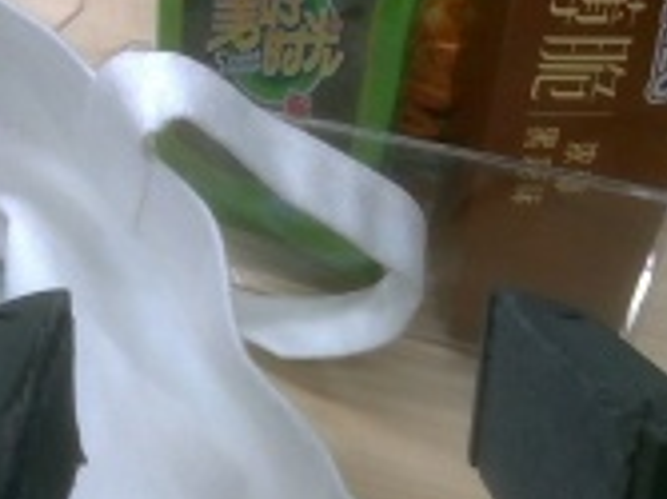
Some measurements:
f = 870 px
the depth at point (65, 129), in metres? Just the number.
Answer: 0.200
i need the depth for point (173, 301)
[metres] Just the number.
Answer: 0.183
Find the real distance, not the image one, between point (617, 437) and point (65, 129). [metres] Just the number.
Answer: 0.157
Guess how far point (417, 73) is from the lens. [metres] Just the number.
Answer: 0.288
